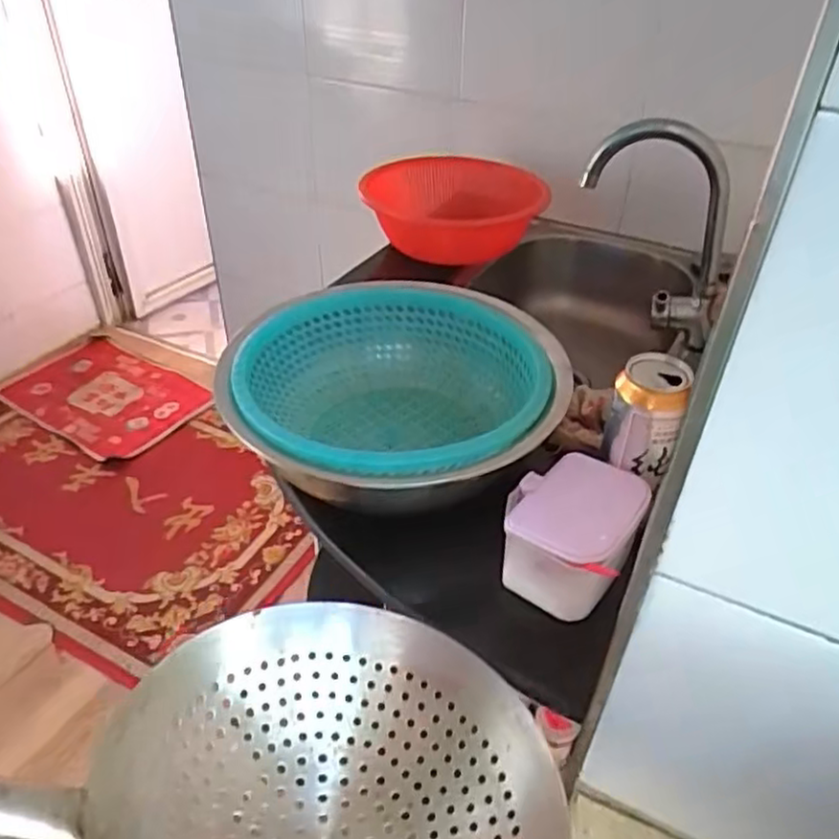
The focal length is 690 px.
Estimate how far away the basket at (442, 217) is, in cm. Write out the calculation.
Edge pixels: (358, 193), (550, 193)
True span ≈ 31.5 cm
Apparent span = 550 − 358 = 192 px
Depth = focal length × true span / apparent span = 690 × 31.5 / 192 = 113.2 cm
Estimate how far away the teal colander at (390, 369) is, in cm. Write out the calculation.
Edge pixels: (227, 379), (556, 379)
True span ≈ 33.6 cm
Apparent span = 556 − 227 = 329 px
Depth = focal length × true span / apparent span = 690 × 33.6 / 329 = 70.5 cm
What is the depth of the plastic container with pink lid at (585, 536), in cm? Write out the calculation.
Edge pixels: (598, 460), (534, 606)
True span ≈ 13.4 cm
Apparent span = √((598 − 534)² + (606 − 460)²) = 159 px
Depth = focal length × true span / apparent span = 690 × 13.4 / 159 = 58.2 cm
